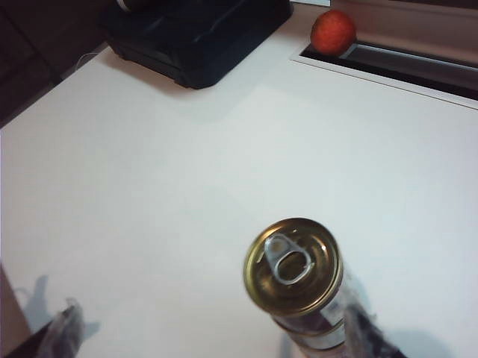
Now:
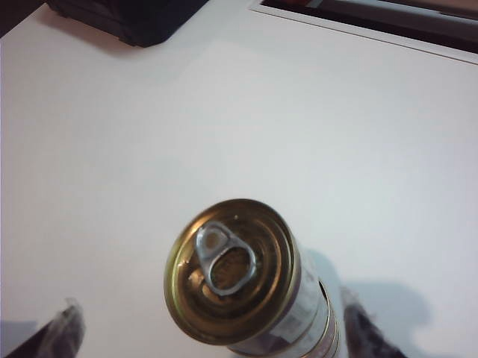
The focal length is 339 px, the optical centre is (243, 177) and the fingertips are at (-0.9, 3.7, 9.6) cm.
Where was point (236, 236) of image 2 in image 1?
[295, 244]
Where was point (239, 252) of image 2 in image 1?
[297, 255]
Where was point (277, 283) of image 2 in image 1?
[326, 277]
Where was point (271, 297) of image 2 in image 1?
[321, 287]
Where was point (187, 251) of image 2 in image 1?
[258, 254]
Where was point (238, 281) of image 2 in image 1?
[298, 275]
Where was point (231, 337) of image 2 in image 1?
[292, 312]
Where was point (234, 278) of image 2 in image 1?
[294, 273]
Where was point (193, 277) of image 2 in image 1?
[262, 272]
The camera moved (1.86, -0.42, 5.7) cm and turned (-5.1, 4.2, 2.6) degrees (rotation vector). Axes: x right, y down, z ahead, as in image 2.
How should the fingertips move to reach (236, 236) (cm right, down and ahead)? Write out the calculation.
Match in image 1: (295, 244)
Lens distortion: small
With the camera's turn undone = (295, 244) rotated by (5.1, -4.2, -2.6) degrees = (272, 211)
Disparity in x = 272 - 236 = 36 px
Pixels from centre = 272 - 243 = 29 px
Depth = (focal length × move right - pixels from centre × move ahead) / disparity = (339 × 1.86 - 29 × 5.7) / 36 = (630.54 - 165.3) / 36 = 465.24 / 36 = 12.9 cm
Right of the camera = (x - centre x) × depth / focal length = (236 - 243) × 12.9 / 339 = -0.3 cm
Down from the camera = (y - centre y) × depth / focal length = (236 - 177) × 12.9 / 339 = 2.2 cm
Offset = (right, down, depth) - fingertips = (-0.3, 2.2, 12.9) - (-0.9, 3.7, 9.6) = (0.6, -1.5, 3.3) cm
Between the fingers? no
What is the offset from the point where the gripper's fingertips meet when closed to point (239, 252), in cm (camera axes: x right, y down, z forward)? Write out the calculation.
Match in image 1: (297, 255)
Lens distortion: small
With the camera's turn undone = (297, 255) rotated by (5.1, -4.2, -2.6) degrees = (274, 221)
Disparity in x = 274 - 239 = 35 px
Pixels from centre = 274 - 243 = 31 px
Depth = (focal length × move right - pixels from centre × move ahead) / disparity = (339 × 1.86 - 31 × 5.7) / 35 = (630.54 - 176.7) / 35 = 453.84 / 35 = 13.0 cm
Right of the camera = (x - centre x) × depth / focal length = (239 - 243) × 13.0 / 339 = -0.2 cm
Down from the camera = (y - centre y) × depth / focal length = (252 - 177) × 13.0 / 339 = 2.9 cm
Offset = (right, down, depth) - fingertips = (-0.2, 2.9, 13.0) - (-0.9, 3.7, 9.6) = (0.7, -0.8, 3.4) cm
Between the fingers? no
